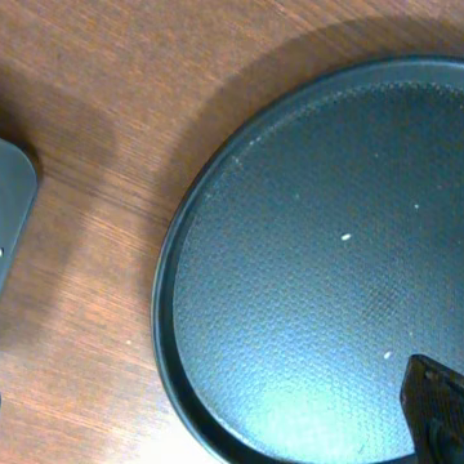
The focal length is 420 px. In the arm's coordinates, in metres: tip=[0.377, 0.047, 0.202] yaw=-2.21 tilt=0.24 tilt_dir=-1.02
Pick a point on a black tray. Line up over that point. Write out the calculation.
Black tray: pixel (389, 232)
Where the gripper would land: (176, 214)
Offset right in the image ≈ 0.163 m
Offset up in the image ≈ -0.017 m
Image right, in the arm's axes = (cos(yaw), sin(yaw)) = (cos(-2.21), sin(-2.21)) = (-0.597, -0.803)
Image up, in the arm's axes = (-sin(yaw), cos(yaw)) = (0.803, -0.597)
Move = offset right * image right + offset up * image up = 0.163 * (-0.597, -0.803) + (-0.017) * (0.803, -0.597) = (-0.111, -0.121) m
Target = tip + move = (0.377, 0.047) + (-0.111, -0.121) = (0.266, -0.074) m
Length of the move = sqrt((-0.111)^2 + (-0.121)^2) = 0.164 m
Already lined up (within 0.02 m)? 0.164 >= 0.02, so no
